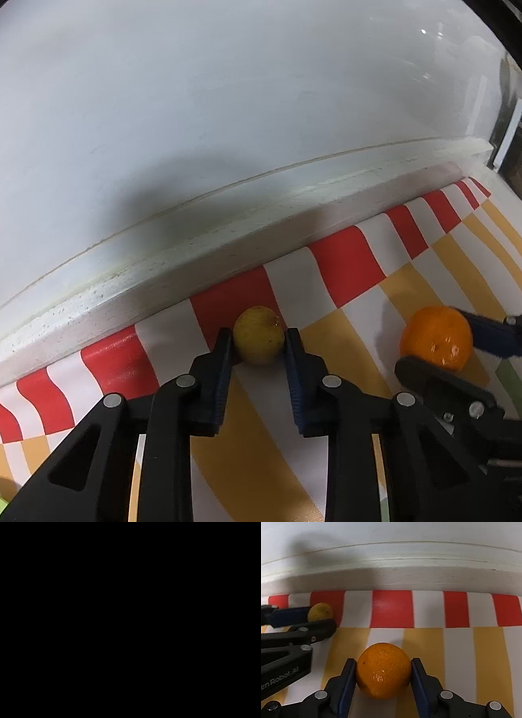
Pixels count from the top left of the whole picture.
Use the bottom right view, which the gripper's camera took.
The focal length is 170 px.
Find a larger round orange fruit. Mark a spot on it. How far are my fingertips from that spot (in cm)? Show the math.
Where the fingertips would meet: at (384, 664), depth ≈ 12.9 cm
Larger round orange fruit: at (383, 670), depth ≈ 9.6 cm
Forward = object depth − fingertip depth = 9.6 − 12.9 = -3.3 cm
Right of the fingertips ≈ -0.1 cm
Down from the fingertips ≈ -0.5 cm
Straight-line distance = √(forward² + right² + down²) = √((-3.3)² + (-0.1)² + (-0.5)²) = 3.3 cm
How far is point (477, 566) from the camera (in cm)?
15.1
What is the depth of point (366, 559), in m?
0.17
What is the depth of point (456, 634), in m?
0.15
